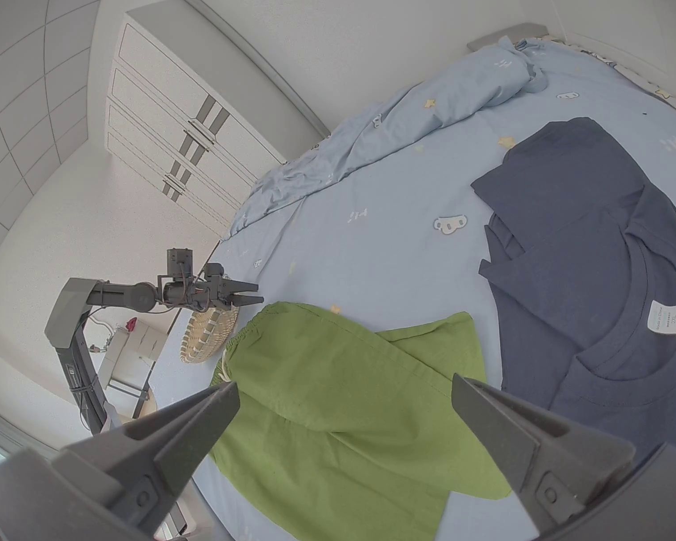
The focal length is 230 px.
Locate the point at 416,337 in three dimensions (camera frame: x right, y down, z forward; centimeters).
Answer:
(8.9, 7.7, 25.0)

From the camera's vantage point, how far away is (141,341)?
2348mm

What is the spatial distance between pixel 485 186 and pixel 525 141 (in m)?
0.112

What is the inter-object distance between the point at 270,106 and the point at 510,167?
156.2cm

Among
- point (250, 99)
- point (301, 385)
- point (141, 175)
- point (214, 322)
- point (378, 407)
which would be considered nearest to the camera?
point (378, 407)

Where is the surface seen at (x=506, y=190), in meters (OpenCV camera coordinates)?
(0.241, -0.114, 0.273)

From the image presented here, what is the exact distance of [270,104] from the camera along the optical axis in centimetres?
131.1

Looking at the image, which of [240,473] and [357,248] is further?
[357,248]

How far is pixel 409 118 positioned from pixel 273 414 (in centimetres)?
72.1

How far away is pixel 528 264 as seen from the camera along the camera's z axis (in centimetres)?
20.8

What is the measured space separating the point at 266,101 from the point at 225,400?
1.737m

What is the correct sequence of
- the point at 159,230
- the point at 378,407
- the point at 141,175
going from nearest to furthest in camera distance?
1. the point at 378,407
2. the point at 141,175
3. the point at 159,230

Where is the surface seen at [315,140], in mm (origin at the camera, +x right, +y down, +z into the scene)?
(-171, -972, 1585)

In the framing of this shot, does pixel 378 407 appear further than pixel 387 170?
No

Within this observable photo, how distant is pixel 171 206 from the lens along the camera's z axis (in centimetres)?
211.1

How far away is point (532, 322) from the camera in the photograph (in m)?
0.180

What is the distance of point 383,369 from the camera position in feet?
0.837

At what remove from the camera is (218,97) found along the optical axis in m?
1.048

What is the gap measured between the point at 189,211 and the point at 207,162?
0.862 m

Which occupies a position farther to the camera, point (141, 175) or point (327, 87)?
point (141, 175)

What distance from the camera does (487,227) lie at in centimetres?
27.5

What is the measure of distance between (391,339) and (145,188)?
2877 millimetres

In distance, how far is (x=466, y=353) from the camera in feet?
0.676
